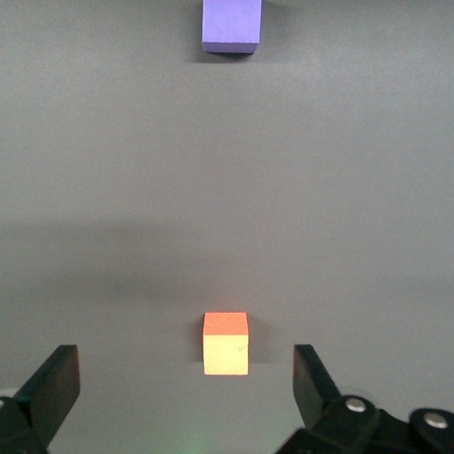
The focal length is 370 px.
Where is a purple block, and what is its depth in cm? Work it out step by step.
Position in the image: (231, 21)
Edges: (202, 25), (259, 27)
Size in the image = √((259 - 202)² + (27 - 25)²) = 57 px
Real size ≈ 6.0 cm
Distance = focal length · real size / size in the image = 370 · 6.0 / 57 = 38.9 cm
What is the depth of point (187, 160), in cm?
48.3
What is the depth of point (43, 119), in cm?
47.8
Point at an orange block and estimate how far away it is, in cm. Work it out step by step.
Position in the image: (224, 330)
Edges: (226, 312), (226, 374)
Size in the image = 374 - 312 = 62 px
Real size ≈ 8.3 cm
Distance = focal length · real size / size in the image = 370 · 8.3 / 62 = 49.5 cm
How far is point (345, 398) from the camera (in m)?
0.11
